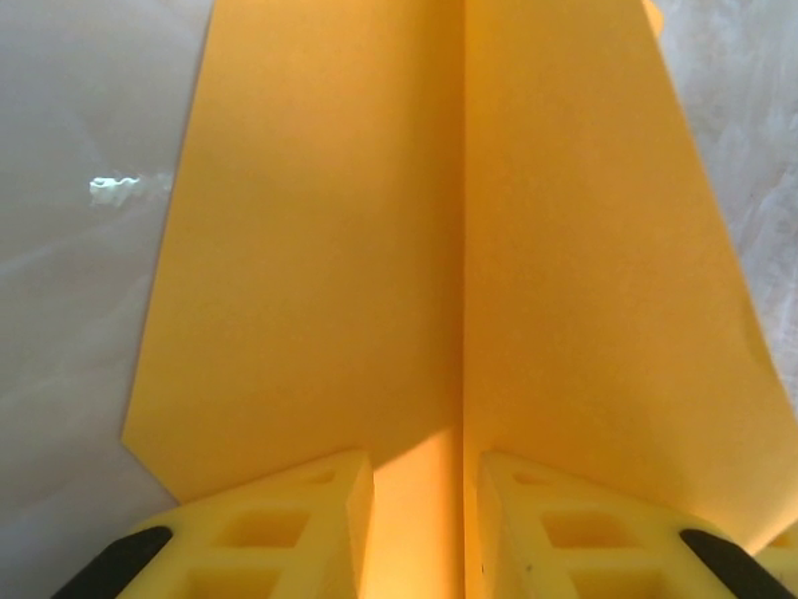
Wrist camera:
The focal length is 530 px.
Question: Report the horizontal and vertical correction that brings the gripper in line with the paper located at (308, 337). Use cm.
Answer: It needs 2cm left and 3cm up.

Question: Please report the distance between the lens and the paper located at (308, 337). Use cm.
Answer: Around 8cm.

